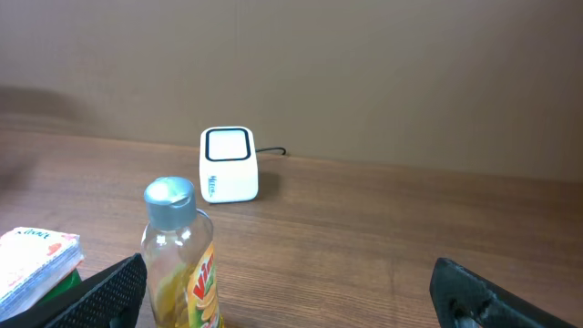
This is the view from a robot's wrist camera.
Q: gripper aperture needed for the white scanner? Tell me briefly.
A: The white scanner is roughly 3.5 inches across.
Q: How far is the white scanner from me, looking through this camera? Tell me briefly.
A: Looking through the camera, the white scanner is about 17.9 inches away.
